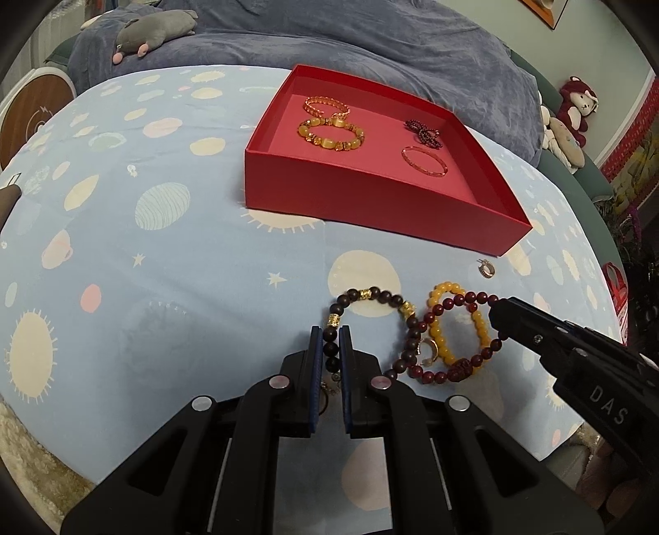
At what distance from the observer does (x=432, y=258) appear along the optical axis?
0.188m

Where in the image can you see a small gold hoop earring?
(486,269)

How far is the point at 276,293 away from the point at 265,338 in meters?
0.027

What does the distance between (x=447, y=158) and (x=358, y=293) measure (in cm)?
26.0

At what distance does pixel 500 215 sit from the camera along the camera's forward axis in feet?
0.534

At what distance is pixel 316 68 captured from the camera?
0.853ft

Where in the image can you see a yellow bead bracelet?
(436,329)

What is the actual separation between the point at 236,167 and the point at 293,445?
20.1 cm

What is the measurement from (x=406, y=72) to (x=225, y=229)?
993 millimetres

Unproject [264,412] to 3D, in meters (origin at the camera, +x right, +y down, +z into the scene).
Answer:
(-0.019, 0.042, 0.063)

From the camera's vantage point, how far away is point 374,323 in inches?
5.84

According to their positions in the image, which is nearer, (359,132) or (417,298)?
(417,298)

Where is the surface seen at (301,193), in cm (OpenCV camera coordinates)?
(-1.8, -4.7, 15.8)

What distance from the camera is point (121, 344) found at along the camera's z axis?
101 mm

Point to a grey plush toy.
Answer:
(152, 31)

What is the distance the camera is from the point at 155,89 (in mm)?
252

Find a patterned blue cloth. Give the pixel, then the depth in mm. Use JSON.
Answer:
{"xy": [144, 268], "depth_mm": 127}

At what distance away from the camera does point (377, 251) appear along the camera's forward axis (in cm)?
17.7

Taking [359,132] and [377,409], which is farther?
[359,132]

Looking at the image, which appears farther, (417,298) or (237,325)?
(417,298)

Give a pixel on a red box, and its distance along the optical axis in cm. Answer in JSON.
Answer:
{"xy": [362, 202], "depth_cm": 16.3}

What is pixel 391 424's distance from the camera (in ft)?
0.197

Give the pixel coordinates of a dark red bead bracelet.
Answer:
[454,300]
